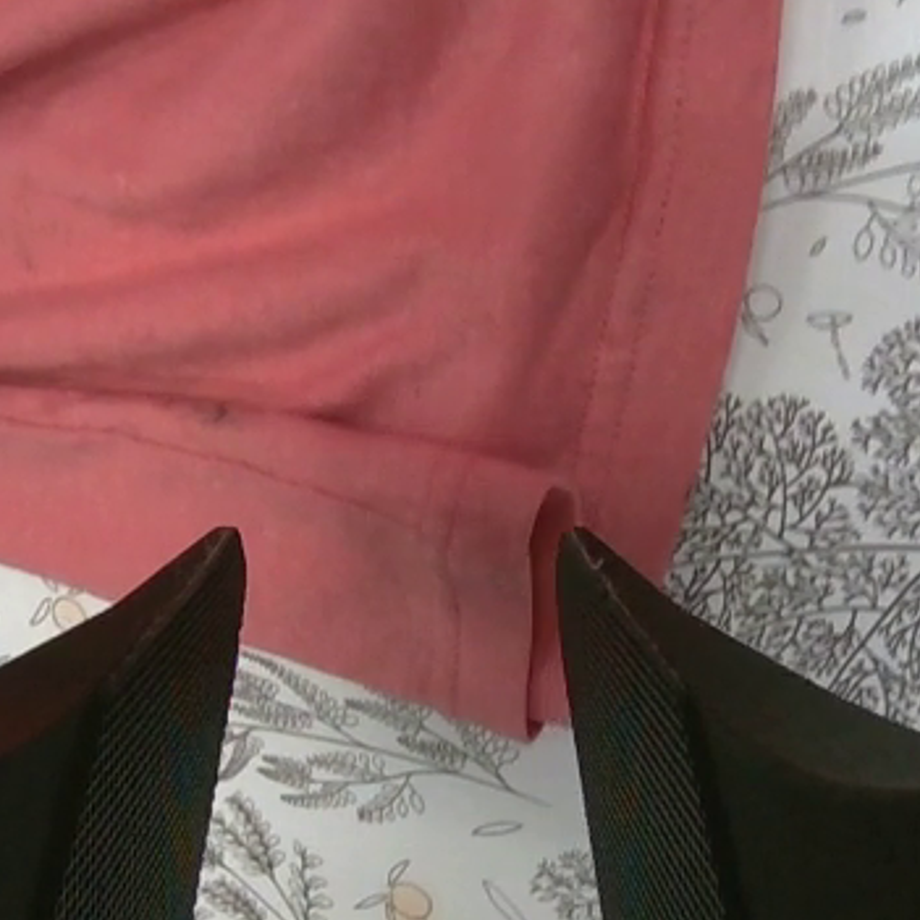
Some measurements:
Q1. Quick check: fingertips to the shirt @ (x=171, y=171), along the approach axis, how far? Round it. Don't use digits.
A1. Eight centimetres.

Q2. Looking at this frame, should the TCP go left to align with the shirt @ (x=171, y=171)? (Y/N)
A2. Y.

